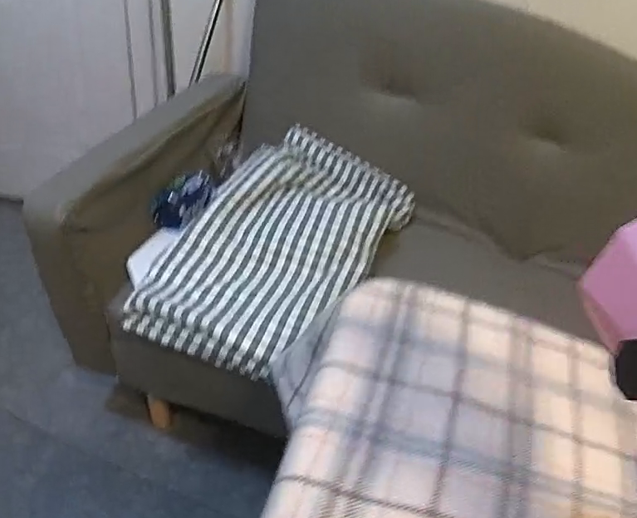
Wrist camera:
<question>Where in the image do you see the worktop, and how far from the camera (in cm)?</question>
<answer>(420, 423), 30.4 cm</answer>
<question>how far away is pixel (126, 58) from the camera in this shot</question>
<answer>118.6 cm.</answer>
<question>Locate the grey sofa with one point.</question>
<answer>(462, 99)</answer>
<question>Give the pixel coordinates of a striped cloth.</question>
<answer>(262, 249)</answer>
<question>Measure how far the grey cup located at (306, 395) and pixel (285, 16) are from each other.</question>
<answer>I can't answer that: there isn't a grey cup in the photo.</answer>
